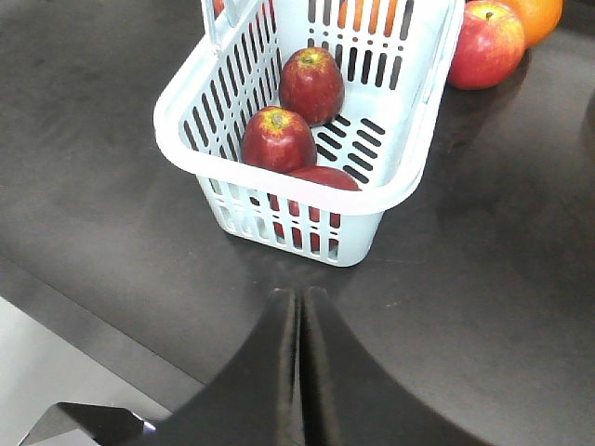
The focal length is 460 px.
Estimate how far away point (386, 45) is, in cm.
49.9
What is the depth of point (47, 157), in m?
0.517
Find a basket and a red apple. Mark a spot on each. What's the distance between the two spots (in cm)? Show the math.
Basket: pixel (378, 137), depth: about 51.6 cm
Red apple: pixel (310, 85), depth: about 47.1 cm
Gap across the image: about 8.9 cm
Depth gap = 51.6 - 47.1 = 4.5 cm
Straight-line distance = sqrt(gap across the image^2 + depth gap^2) = sqrt(8.9^2 + 4.5^2) = 10.0 cm
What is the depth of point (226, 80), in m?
0.410
